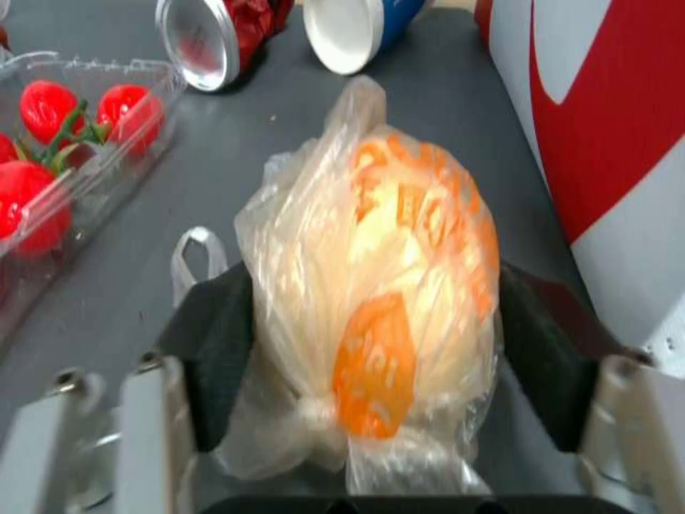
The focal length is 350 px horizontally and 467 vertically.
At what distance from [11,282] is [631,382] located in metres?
0.188

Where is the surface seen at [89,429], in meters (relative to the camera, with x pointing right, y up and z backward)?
(-0.055, -0.027, -0.074)

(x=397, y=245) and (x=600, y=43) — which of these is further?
(x=600, y=43)

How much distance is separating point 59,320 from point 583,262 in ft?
0.670

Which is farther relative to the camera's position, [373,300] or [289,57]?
[289,57]

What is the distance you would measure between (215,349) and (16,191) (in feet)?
0.342

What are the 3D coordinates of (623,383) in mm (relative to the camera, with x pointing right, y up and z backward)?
(63, -21, -77)

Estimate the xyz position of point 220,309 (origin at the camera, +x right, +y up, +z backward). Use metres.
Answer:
(-0.034, -0.010, -0.095)

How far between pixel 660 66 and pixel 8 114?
291 millimetres

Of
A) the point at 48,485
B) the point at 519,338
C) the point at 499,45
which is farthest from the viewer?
the point at 499,45

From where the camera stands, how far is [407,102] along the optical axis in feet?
0.771

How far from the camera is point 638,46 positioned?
0.355 ft

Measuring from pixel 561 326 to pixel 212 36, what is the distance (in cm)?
22.7

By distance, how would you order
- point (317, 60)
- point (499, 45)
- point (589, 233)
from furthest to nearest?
1. point (317, 60)
2. point (499, 45)
3. point (589, 233)

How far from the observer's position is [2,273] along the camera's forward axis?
11.8 centimetres

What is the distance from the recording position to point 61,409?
0.070m

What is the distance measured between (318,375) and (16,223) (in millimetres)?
126

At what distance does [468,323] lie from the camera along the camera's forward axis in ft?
0.235

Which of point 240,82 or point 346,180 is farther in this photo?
point 240,82

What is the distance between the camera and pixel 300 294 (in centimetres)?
7.8

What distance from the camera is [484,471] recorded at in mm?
100

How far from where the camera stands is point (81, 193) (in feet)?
0.484

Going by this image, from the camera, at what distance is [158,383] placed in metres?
0.074
